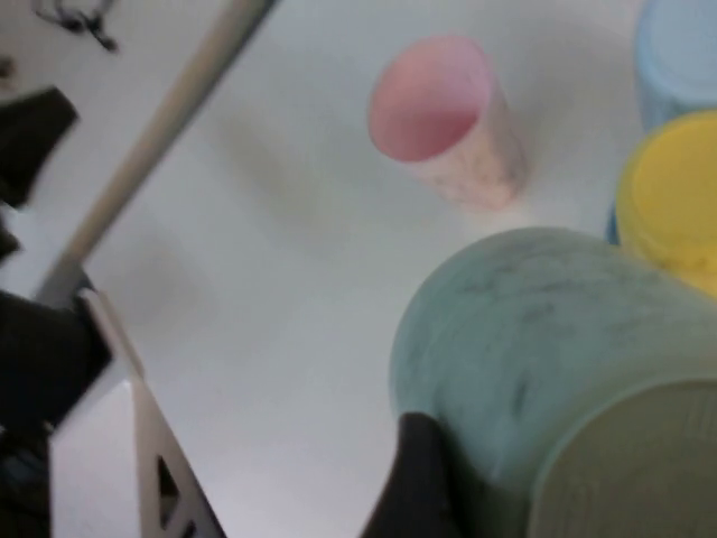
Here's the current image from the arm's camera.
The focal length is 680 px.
Input: Which of the surface at (388, 239) or the surface at (633, 415) is the shorter distance from the camera?
Output: the surface at (633, 415)
Input: Depth estimate for the surface at (428, 184), please.
Output: about 391 mm
Input: For my depth test, please say which of the surface at (499, 500) and the surface at (279, 222) is the farther object.
Output: the surface at (279, 222)
Input: What's the depth of the surface at (142, 491) in this frame?
Output: about 498 mm
